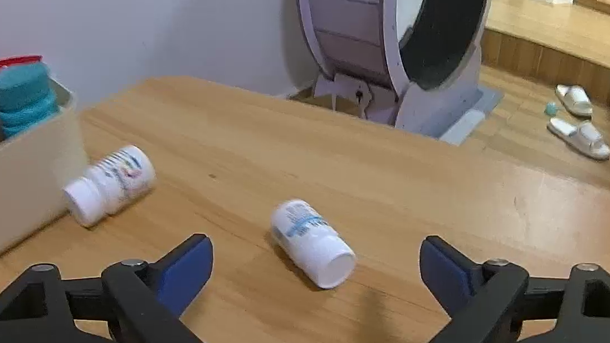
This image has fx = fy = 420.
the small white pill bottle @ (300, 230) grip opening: 2.6 cm
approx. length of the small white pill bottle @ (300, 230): 5.2 cm
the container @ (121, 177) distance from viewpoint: 24.6 cm
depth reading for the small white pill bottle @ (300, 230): 20.7 cm
